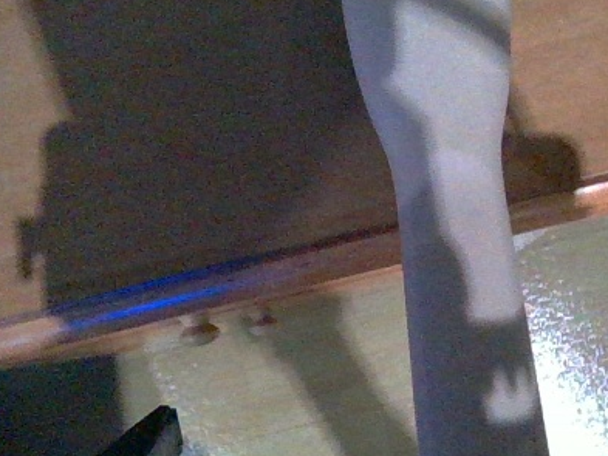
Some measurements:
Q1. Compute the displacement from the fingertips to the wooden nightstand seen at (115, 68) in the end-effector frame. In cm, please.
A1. 9.5 centimetres left, then 3.3 centimetres up, then 13.8 centimetres forward

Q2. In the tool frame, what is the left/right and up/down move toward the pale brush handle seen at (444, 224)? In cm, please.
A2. 0.7 centimetres right, then 1.7 centimetres up

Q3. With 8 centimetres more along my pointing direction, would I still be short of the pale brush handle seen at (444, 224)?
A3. no

